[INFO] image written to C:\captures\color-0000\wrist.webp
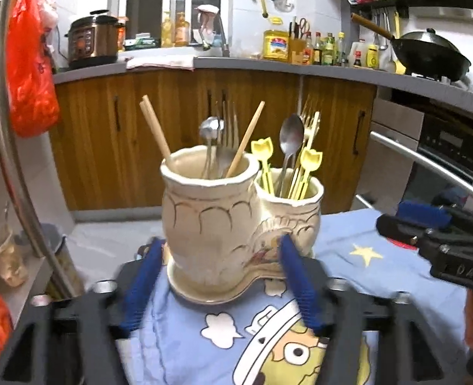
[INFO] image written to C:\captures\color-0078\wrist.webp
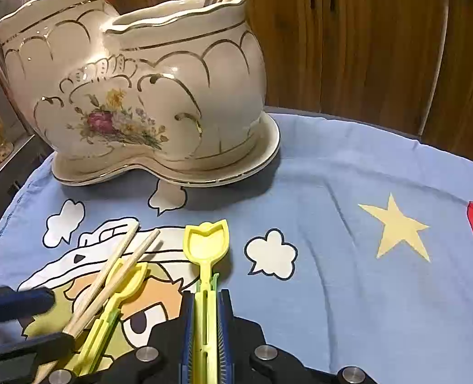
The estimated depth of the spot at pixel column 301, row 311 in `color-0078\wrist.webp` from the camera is 128mm.
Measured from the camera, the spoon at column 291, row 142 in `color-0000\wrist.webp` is 272mm away.
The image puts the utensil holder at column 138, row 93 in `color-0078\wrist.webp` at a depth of 130mm.
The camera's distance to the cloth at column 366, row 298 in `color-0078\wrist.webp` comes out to 128mm.
